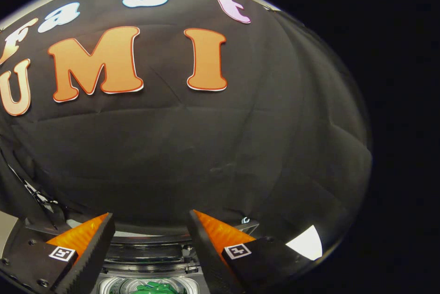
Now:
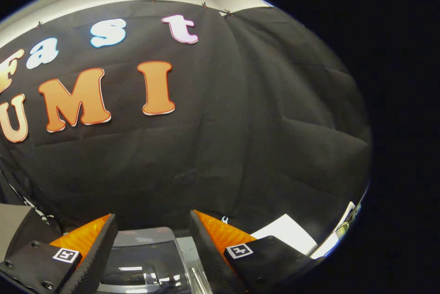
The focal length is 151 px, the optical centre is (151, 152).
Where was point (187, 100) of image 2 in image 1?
[239, 81]
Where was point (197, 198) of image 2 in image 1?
[226, 197]
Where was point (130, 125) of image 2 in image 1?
[167, 99]
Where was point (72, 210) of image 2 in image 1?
[79, 197]
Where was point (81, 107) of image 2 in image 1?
[103, 71]
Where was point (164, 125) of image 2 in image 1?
[210, 105]
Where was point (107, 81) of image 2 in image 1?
[142, 42]
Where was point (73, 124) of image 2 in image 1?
[89, 92]
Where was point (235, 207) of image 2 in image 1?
[258, 209]
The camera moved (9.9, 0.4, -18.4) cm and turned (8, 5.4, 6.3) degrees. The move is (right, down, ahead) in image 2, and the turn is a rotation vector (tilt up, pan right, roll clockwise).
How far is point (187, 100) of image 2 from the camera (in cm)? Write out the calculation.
In image 1: (239, 81)
Lens distortion: too large to triangulate
Estimated depth ~ 73.6 cm
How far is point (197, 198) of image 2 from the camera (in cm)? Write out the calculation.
In image 1: (226, 197)
Lens distortion: too large to triangulate
Estimated depth ~ 99.9 cm
